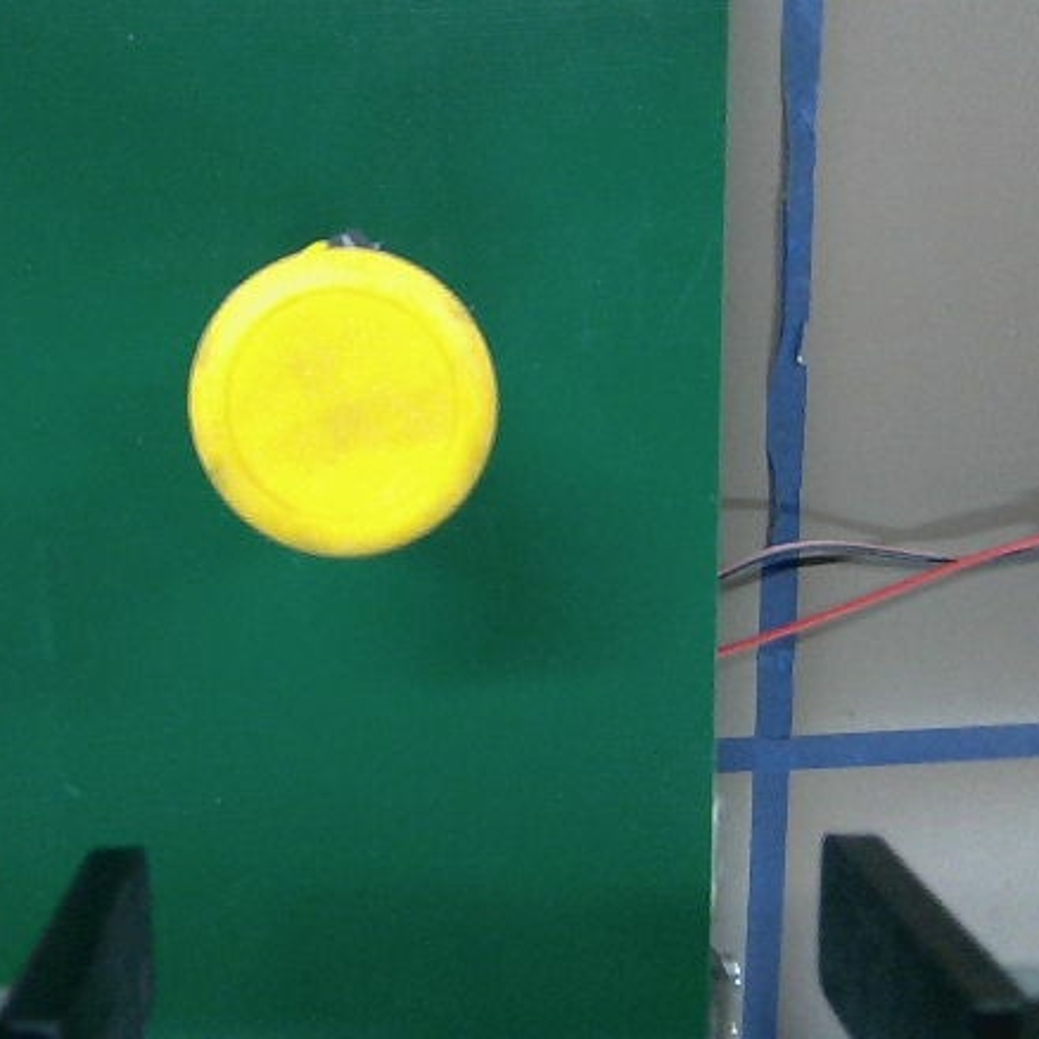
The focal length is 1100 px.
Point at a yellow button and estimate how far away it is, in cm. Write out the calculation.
Location: (347, 430)
Endpoints: (204, 332), (482, 471)
Span in pixels = sqrt((482 - 204)^2 + (471 - 332)^2) = 311 px
Real span: about 4.6 cm
Distance from the camera = focal length * real span / span in pixels = 1100 * 4.6 / 311 = 16.3 cm
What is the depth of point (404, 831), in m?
0.219
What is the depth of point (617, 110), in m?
0.198
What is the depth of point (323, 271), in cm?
15.7
